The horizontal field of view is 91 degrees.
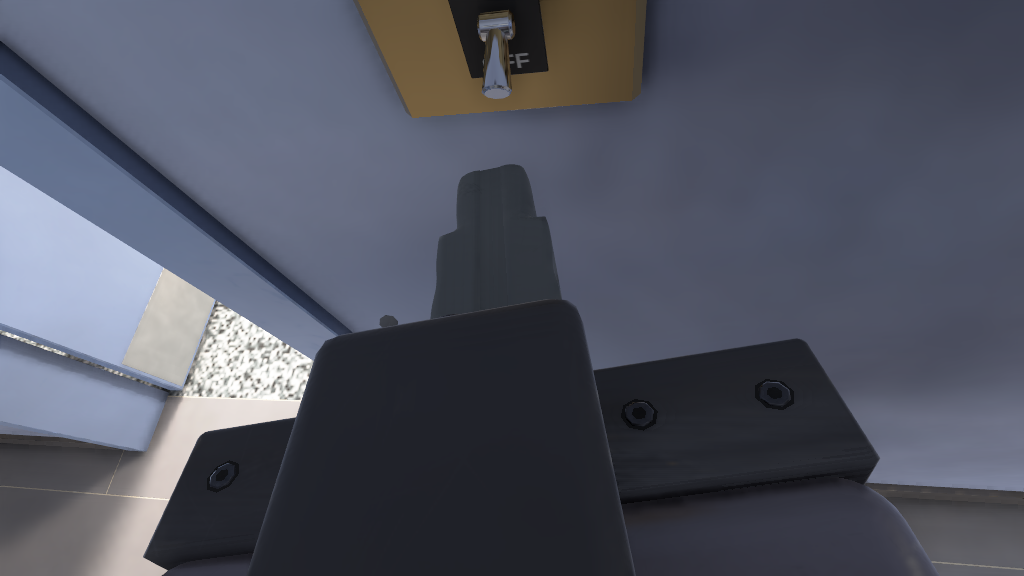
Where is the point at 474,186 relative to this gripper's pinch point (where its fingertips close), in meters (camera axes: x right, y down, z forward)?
(-0.007, -0.003, -0.017)

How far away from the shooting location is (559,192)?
9.35 inches

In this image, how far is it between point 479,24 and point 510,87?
0.020m

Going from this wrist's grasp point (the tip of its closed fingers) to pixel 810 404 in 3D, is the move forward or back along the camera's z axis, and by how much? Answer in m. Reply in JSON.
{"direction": "back", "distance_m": 0.092}

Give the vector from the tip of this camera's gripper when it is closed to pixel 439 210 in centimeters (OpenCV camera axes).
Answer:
(-3.4, -1.5, 10.2)

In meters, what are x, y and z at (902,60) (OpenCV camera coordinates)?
(0.126, -0.074, 0.163)

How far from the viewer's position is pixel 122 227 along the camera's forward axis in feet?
0.902

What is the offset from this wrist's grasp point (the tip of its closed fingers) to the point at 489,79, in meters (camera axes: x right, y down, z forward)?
(-0.003, -0.034, -0.013)

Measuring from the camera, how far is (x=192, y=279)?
33.0 centimetres

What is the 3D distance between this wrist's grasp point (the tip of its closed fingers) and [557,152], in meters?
0.069

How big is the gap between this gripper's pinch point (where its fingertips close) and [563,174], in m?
0.079

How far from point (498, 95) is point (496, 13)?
0.022 meters

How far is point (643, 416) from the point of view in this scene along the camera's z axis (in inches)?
2.66

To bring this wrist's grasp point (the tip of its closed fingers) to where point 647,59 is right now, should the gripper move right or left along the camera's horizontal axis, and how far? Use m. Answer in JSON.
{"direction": "right", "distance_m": 0.049}

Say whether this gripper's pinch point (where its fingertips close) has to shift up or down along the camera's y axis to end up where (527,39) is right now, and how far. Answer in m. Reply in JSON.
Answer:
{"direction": "up", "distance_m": 0.051}

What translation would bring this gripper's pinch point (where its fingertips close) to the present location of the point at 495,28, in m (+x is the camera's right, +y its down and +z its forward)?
(-0.001, -0.049, -0.012)

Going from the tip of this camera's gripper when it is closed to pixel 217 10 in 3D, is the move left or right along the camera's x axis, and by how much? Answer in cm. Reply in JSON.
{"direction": "left", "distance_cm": 9.3}

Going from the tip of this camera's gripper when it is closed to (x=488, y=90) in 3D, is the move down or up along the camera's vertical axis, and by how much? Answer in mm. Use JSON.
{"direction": "up", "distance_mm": 32}

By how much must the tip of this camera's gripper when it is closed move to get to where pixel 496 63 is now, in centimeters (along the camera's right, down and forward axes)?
(-0.1, -3.9, -1.3)
